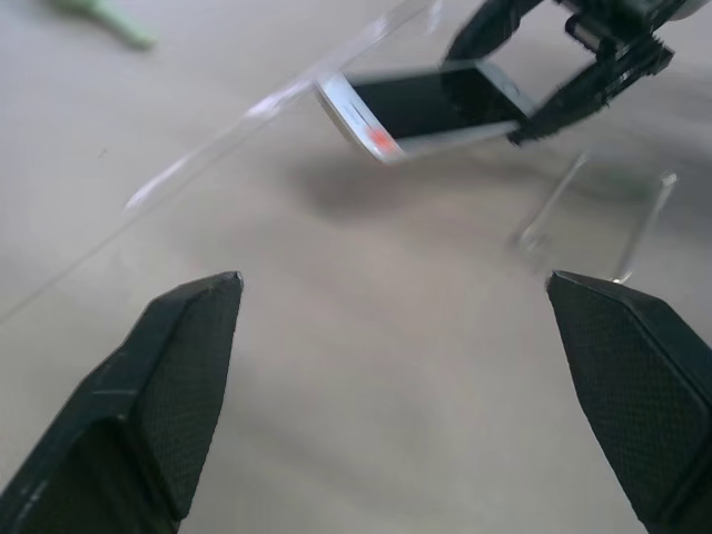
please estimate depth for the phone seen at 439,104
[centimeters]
Its depth is about 23.1 centimeters.
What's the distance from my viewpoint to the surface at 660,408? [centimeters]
Looks like 6.4 centimeters.
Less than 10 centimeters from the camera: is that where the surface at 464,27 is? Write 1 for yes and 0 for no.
0
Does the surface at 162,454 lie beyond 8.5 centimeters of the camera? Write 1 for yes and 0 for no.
0
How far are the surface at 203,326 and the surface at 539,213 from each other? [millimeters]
That's roughly 238 millimeters.
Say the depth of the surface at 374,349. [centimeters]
The depth is 19.6 centimeters.
